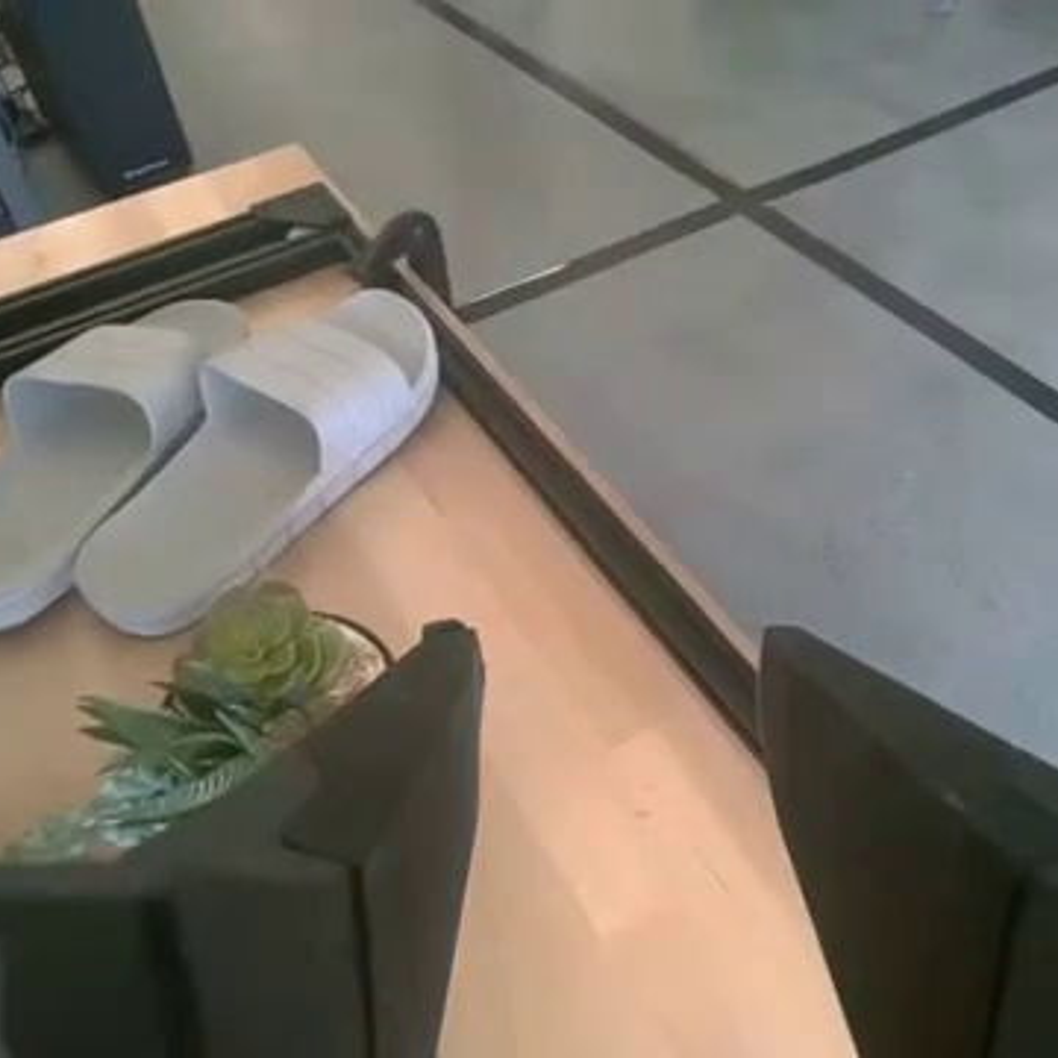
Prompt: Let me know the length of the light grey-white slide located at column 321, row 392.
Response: The longest measurement of the light grey-white slide located at column 321, row 392 is around 259 mm.

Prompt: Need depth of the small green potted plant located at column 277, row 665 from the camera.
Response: The camera depth at the small green potted plant located at column 277, row 665 is 382 mm.

